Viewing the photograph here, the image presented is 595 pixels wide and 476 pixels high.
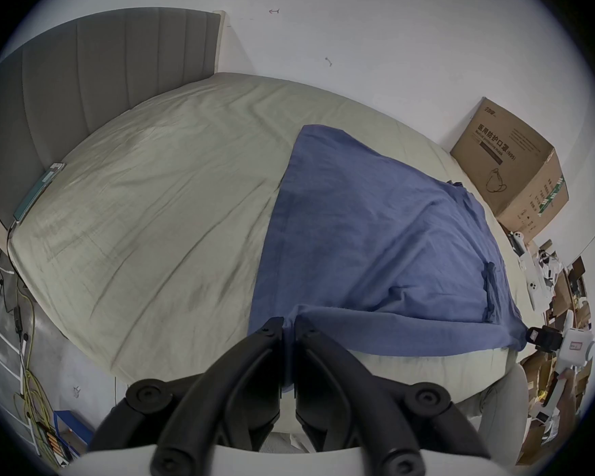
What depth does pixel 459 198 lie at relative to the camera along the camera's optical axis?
422 millimetres

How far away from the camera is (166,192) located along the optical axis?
0.203m

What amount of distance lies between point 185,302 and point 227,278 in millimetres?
45

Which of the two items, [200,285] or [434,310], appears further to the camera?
[434,310]

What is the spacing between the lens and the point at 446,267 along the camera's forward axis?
0.248m

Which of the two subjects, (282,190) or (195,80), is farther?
(195,80)

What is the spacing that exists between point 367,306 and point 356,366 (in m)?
0.126

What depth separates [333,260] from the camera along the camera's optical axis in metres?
0.204

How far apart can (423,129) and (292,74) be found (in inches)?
32.22

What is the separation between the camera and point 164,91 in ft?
1.481

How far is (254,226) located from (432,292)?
0.241 m

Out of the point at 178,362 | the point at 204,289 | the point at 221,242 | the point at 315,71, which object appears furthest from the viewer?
the point at 315,71

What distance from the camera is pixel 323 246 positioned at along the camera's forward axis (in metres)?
0.212

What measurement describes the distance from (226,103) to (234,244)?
0.451m

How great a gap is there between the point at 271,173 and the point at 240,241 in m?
0.127

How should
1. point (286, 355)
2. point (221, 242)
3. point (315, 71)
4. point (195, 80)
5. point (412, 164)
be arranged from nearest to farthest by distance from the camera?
point (286, 355) → point (221, 242) → point (412, 164) → point (195, 80) → point (315, 71)

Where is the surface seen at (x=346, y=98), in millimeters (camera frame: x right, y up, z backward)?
(250, 697, -787)

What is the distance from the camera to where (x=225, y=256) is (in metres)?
0.179

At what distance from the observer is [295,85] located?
723 mm

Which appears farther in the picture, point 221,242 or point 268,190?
point 268,190

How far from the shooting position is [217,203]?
8.40 inches

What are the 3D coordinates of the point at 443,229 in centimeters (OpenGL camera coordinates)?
(29.4, 1.7, -31.8)

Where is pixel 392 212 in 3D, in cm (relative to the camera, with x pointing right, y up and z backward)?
(15.8, 4.1, -29.4)
